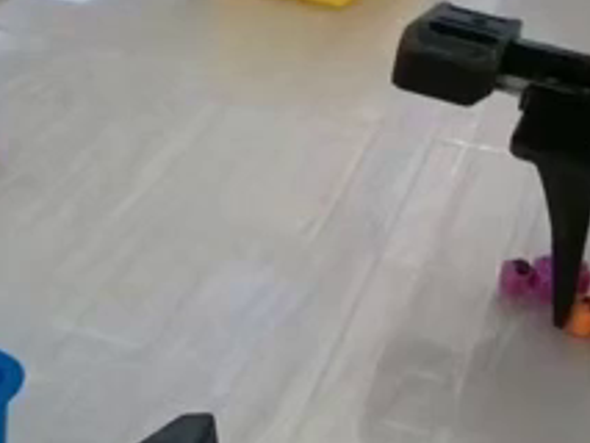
How far into the scene is the surface at 414,114, counting from the camera?
[A] 46.2 centimetres
[B] 91.0 centimetres
A
From where the camera stands, is the surface at 162,131 or the surface at 333,344 closer?
[A] the surface at 333,344
[B] the surface at 162,131
A
Please determine how far apart the surface at 472,380 and the surface at 414,114 are.
[A] 11.0 centimetres
[B] 29.8 centimetres
[C] 49.0 centimetres
[D] 18.1 centimetres
D
What's the distance to the surface at 472,380 from the camera position?
[A] 56.3 centimetres
[B] 32.0 centimetres
B
the depth at the surface at 76,272?
[A] 124.0 centimetres
[B] 67.2 centimetres
[C] 36.4 centimetres
C
